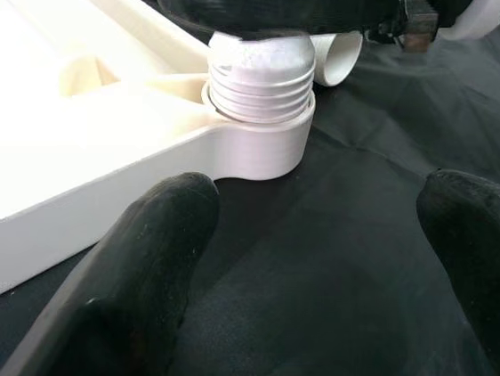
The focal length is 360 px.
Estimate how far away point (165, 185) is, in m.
0.088
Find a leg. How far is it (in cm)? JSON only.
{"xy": [262, 77], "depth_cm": 13.5}
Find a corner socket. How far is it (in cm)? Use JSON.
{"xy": [259, 136], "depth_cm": 15.8}
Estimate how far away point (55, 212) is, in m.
0.119
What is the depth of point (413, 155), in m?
0.237
